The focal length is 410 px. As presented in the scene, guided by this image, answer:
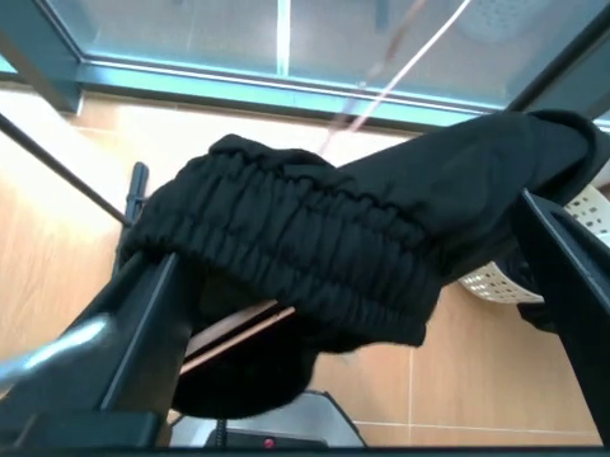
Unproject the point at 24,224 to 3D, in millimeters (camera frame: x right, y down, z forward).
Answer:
(-830, -14, 1247)

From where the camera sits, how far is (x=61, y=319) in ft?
3.86

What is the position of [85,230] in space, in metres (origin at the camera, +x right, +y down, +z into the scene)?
(-0.652, 0.005, 1.247)

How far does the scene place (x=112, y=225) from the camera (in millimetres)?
1253

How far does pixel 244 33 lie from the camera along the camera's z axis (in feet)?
3.74

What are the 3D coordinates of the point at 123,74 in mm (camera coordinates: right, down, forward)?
(-576, -493, 1323)

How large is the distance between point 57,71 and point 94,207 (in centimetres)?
40.9

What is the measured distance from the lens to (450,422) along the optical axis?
1123 mm

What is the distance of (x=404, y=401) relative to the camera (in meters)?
1.13

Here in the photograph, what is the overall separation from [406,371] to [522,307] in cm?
36.9

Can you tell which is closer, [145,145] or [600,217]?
[600,217]

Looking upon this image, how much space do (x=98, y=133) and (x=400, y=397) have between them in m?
1.23

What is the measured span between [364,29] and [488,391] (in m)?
1.07

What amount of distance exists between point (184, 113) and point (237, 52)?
10.72 inches

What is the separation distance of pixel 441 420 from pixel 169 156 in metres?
1.14

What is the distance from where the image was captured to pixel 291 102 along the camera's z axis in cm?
130.9

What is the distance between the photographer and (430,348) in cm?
117.4

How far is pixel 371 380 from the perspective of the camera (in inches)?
45.25

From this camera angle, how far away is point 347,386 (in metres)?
1.15
